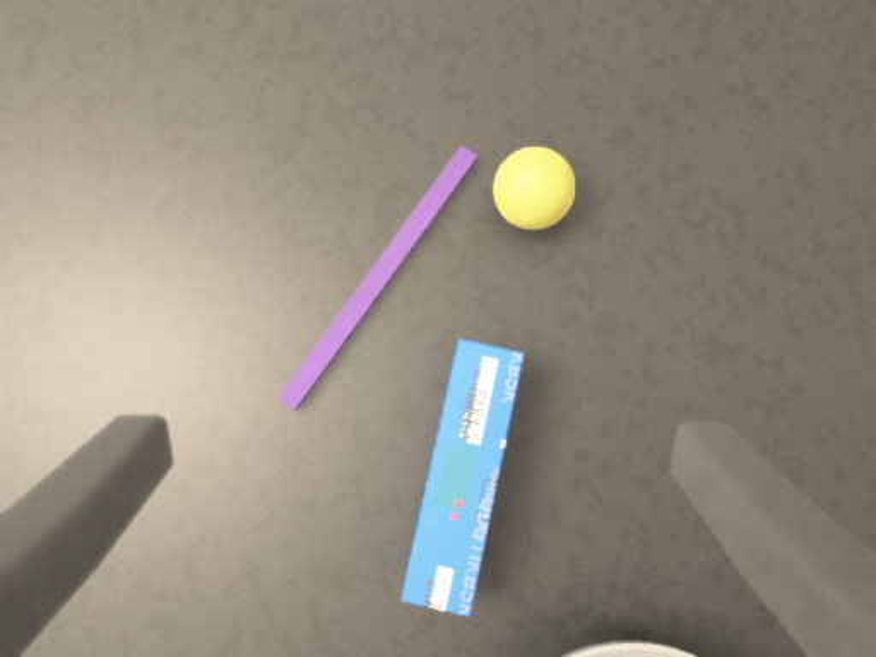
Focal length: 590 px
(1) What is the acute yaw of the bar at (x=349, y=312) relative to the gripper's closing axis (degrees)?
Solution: 56
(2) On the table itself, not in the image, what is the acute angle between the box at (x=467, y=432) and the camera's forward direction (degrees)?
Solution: 11
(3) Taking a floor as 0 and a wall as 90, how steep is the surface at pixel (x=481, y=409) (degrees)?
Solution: 0
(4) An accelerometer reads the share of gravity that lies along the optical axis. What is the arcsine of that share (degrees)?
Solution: 82
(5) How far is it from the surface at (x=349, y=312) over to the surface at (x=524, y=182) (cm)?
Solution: 11.4
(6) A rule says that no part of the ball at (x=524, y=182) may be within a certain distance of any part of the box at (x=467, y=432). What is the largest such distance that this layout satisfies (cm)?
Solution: 6.8
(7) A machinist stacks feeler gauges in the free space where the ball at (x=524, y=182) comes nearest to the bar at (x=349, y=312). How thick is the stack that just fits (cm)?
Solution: 2.0
